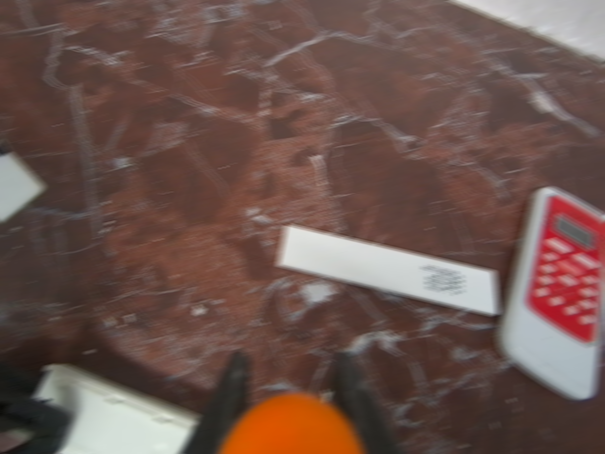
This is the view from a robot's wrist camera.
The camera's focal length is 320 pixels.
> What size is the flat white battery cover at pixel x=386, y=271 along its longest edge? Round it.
15 cm.
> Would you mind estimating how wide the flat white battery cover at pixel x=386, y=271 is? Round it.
3 cm.
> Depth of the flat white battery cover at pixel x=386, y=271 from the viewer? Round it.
22 cm.
